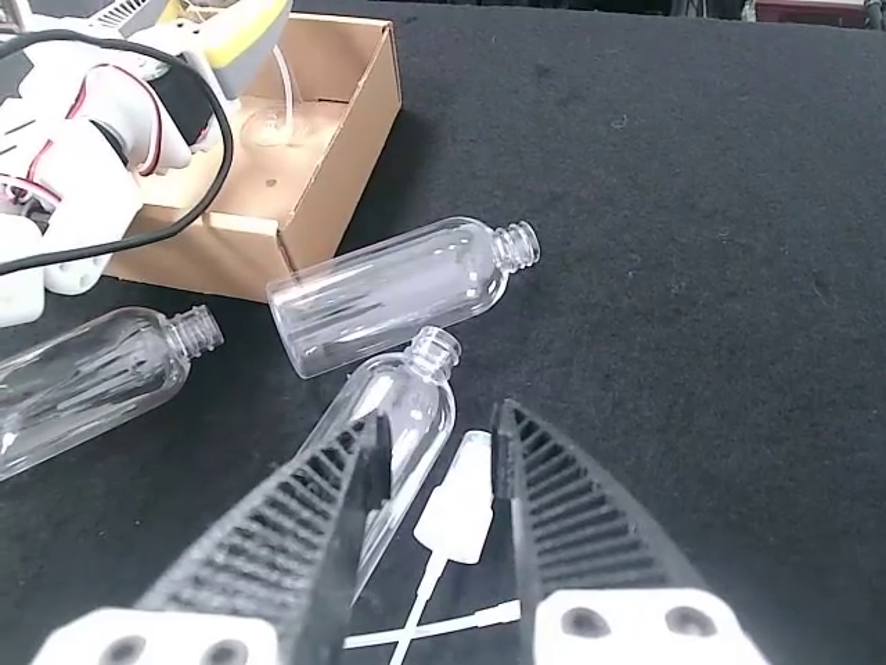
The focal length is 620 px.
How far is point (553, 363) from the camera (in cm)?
25.1
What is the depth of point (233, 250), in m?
0.247
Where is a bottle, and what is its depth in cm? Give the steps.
Position in the image: (399, 294)
Edges: (280, 334), (537, 239)
Span in pixels = √((537 − 280)² + (334 − 239)²) = 274 px
Real span ≈ 11.1 cm
Depth = focal length × real span ÷ span in pixels = 620 × 11.1 ÷ 274 = 25.1 cm
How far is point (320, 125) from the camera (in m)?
0.337
